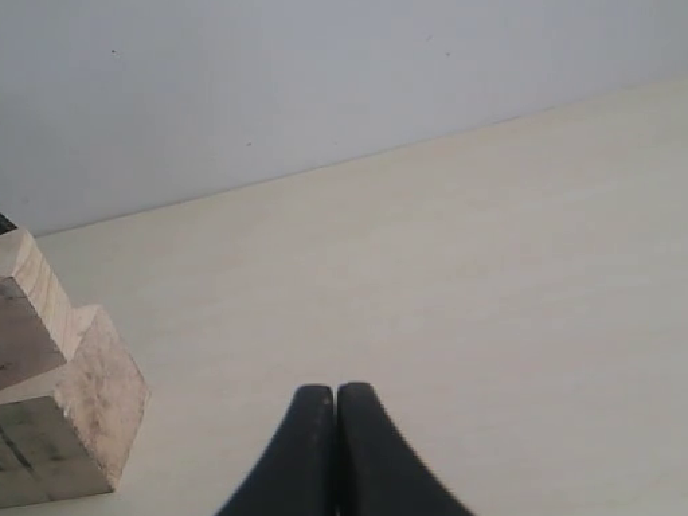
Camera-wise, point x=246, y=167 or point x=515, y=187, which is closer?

point x=515, y=187

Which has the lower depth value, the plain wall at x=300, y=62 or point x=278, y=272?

point x=278, y=272

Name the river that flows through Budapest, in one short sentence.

The Danube flows through Budapest.

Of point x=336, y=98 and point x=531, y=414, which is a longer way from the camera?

point x=336, y=98

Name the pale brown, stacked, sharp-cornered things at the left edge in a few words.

wooden blocks

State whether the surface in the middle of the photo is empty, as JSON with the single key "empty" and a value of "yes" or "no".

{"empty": "yes"}

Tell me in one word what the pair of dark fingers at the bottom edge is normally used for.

Gripping

